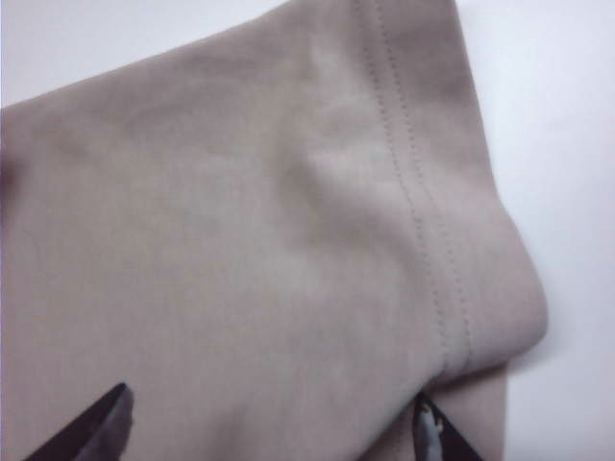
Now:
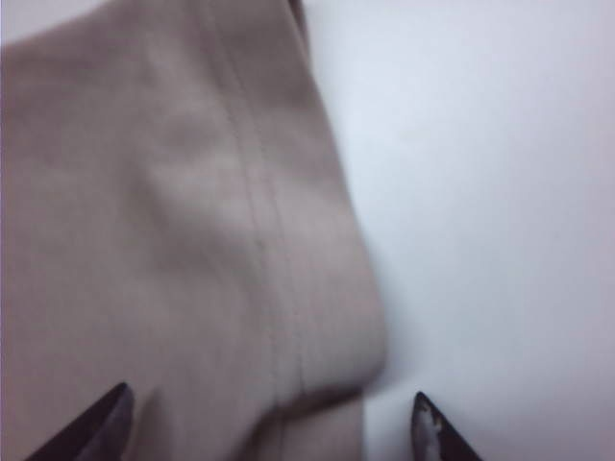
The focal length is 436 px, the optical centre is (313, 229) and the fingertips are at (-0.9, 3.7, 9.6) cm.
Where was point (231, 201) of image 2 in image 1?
[383, 183]
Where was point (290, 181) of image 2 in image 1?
[436, 166]
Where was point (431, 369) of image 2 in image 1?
[579, 347]
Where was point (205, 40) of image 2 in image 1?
[367, 40]
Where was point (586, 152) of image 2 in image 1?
out of view
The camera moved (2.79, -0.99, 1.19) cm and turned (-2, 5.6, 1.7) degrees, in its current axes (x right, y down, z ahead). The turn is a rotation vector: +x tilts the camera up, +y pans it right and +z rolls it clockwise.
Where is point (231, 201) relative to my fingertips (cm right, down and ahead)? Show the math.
In image 1: (383, 183)
Lens distortion: small
With the camera's turn undone = (383, 183) rotated by (2, -5.6, -1.7) degrees = (338, 167)
Parallax in x = 338 − 231 = 107 px
Pixels from centre = 338 − 313 = 25 px
Depth = (focal length × move right − pixels from centre × move ahead) ÷ parallax = (436 × 2.79 − 25 × 1.19) ÷ 107 = (1216.44 − 29.75) ÷ 107 = 1186.69 ÷ 107 = 11.1 cm
Right of the camera = (x − centre x) × depth ÷ focal length = (231 − 313) × 11.1 ÷ 436 = -2.1 cm
Down from the camera = (y − centre y) × depth ÷ focal length = (201 − 229) × 11.1 ÷ 436 = -0.7 cm
Offset = (right, down, depth) − fingertips = (-2.1, -0.7, 11.1) − (-0.9, 3.7, 9.6) = (-1.2, -4.4, 1.5) cm
Would the fingertips close on that exact spot? no
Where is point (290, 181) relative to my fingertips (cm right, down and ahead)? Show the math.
In image 1: (436, 166)
Lens distortion: small
With the camera's turn undone = (436, 166) rotated by (2, -5.6, -1.7) degrees = (390, 149)
Parallax in x = 390 − 290 = 100 px
Pixels from centre = 390 − 313 = 77 px
Depth = (focal length × move right − pixels from centre × move ahead) ÷ parallax = (436 × 2.79 − 77 × 1.19) ÷ 100 = (1216.44 − 91.63) ÷ 100 = 1124.81 ÷ 100 = 11.2 cm
Right of the camera = (x − centre x) × depth ÷ focal length = (290 − 313) × 11.2 ÷ 436 = -0.6 cm
Down from the camera = (y − centre y) × depth ÷ focal length = (181 − 229) × 11.2 ÷ 436 = -1.2 cm
Offset = (right, down, depth) − fingertips = (-0.6, -1.2, 11.2) − (-0.9, 3.7, 9.6) = (0.3, -4.9, 1.6) cm
Would the fingertips close on that exact spot? no
